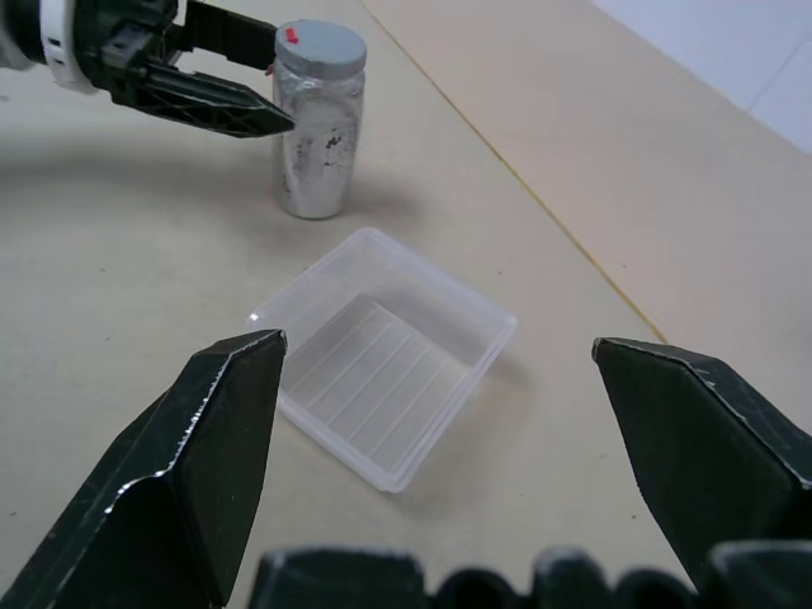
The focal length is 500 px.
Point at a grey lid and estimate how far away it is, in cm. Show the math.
Location: (320, 50)
Edge pixels: (275, 50), (366, 50)
Size in the image = 366 - 275 = 91 px
True size ~ 4.8 cm
Distance from the camera = focal length * true size / size in the image = 500 * 4.8 / 91 = 26.4 cm
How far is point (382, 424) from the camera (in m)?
0.252
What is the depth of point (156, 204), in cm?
31.8
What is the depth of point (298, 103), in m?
0.266
